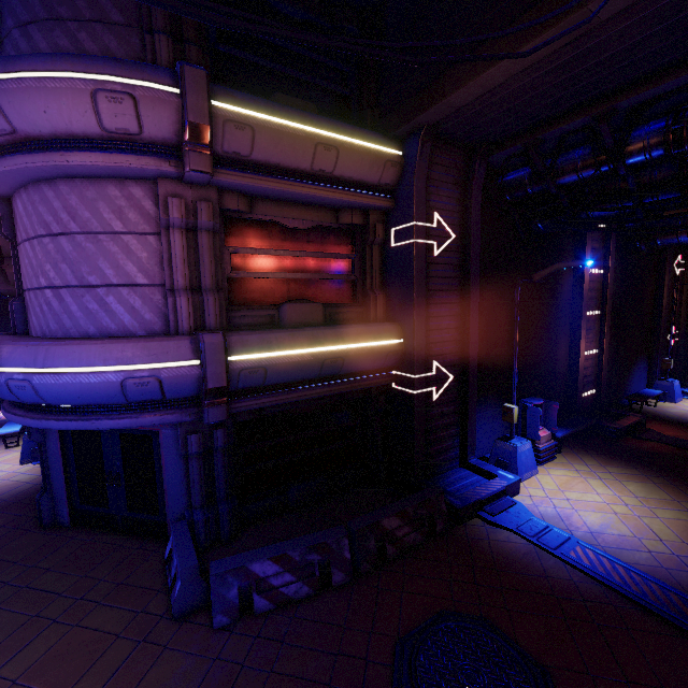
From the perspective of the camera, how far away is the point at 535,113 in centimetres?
761

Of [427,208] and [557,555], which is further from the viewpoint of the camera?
[427,208]

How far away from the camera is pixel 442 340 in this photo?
31.6 ft

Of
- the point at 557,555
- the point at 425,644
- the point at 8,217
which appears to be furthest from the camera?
the point at 8,217

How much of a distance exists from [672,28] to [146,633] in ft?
41.4

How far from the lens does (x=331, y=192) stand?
797 centimetres

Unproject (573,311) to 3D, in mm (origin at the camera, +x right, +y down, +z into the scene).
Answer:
(9038, -1291, 13547)

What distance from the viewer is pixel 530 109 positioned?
743 cm

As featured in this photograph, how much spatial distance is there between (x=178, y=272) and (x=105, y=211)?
5.58 ft

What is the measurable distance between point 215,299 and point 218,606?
18.0 ft

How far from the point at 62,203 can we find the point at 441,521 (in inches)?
399

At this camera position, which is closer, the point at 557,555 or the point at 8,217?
the point at 557,555

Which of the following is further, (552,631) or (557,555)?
(557,555)

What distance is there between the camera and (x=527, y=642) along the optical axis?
5.30 metres

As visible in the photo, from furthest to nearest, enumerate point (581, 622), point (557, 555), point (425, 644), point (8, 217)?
point (8, 217) > point (557, 555) > point (581, 622) > point (425, 644)

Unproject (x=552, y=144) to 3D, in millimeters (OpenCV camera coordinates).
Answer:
(5362, -5140, 8867)

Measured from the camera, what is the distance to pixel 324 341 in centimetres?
789

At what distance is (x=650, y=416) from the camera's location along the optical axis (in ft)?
49.2

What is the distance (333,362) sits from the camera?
805 cm

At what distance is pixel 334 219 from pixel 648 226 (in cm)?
1477

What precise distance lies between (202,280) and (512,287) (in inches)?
377

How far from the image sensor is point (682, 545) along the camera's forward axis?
7.25 metres

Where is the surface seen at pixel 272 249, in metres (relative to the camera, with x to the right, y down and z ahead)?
(-1.71, -2.25, 8.21)
